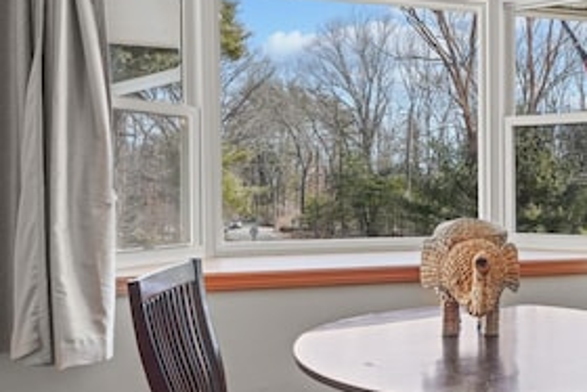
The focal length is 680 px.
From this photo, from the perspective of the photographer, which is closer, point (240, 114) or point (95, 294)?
point (95, 294)

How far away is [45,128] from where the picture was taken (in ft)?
7.50

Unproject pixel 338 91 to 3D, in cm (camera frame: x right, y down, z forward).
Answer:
(21, -48, 311)

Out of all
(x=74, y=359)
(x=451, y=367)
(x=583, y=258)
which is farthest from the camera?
(x=583, y=258)

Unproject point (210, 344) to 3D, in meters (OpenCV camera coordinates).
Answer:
(-0.23, 0.43, 2.10)

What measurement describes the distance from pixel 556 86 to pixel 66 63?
81.4 inches

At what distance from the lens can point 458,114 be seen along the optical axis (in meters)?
3.14

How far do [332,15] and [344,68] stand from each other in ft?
0.80

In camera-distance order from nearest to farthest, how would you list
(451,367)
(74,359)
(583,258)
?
1. (451,367)
2. (74,359)
3. (583,258)

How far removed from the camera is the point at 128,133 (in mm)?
2739

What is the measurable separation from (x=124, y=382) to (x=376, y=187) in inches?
51.3

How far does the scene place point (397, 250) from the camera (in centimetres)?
311

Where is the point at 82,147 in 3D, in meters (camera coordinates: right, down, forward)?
(-0.64, -0.16, 2.35)

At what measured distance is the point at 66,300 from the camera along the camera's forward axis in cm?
228

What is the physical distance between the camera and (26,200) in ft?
7.49

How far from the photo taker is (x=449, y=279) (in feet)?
5.76

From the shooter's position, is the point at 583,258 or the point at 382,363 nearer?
the point at 382,363

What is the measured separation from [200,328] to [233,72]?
1.31 metres

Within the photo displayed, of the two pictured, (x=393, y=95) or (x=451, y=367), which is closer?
(x=451, y=367)

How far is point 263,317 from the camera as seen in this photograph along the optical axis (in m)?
2.62

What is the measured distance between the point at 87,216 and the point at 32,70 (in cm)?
47

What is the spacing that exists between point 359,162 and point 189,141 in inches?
29.2

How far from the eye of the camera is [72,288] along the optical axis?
7.55 ft
